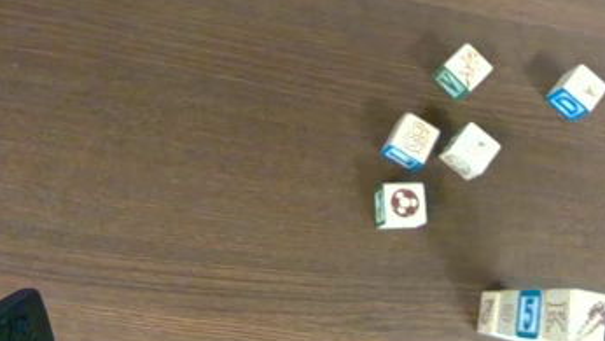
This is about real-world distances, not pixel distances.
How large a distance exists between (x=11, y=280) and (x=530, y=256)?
38.3 centimetres

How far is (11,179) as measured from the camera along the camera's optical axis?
42.0 centimetres

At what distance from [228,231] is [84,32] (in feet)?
0.638

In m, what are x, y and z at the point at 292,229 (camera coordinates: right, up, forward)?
(-0.006, -0.044, 0.434)

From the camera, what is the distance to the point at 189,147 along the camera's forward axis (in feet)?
1.439

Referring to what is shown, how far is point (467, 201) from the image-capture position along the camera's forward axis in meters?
0.454

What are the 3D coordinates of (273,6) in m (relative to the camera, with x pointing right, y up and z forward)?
(-0.024, 0.139, 0.472)

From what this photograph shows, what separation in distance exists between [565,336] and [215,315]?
230mm

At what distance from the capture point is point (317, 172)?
1.462ft

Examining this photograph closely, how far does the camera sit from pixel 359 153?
0.453 metres

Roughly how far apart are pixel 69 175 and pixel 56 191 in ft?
0.045

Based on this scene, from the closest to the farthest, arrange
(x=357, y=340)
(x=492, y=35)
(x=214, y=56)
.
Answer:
(x=357, y=340) → (x=214, y=56) → (x=492, y=35)

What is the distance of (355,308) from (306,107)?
15.9cm

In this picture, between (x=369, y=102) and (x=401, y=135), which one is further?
(x=369, y=102)

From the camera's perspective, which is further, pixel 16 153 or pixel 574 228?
pixel 574 228

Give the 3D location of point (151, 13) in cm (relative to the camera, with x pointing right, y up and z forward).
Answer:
(-12.3, 12.8, 45.9)

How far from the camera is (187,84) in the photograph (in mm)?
449

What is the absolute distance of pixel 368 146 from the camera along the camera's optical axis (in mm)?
455

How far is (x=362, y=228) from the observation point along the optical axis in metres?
0.440

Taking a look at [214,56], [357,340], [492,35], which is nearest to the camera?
[357,340]

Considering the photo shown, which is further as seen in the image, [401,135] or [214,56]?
[214,56]

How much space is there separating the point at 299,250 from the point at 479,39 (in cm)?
24.4

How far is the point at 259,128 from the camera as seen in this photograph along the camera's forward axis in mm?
448
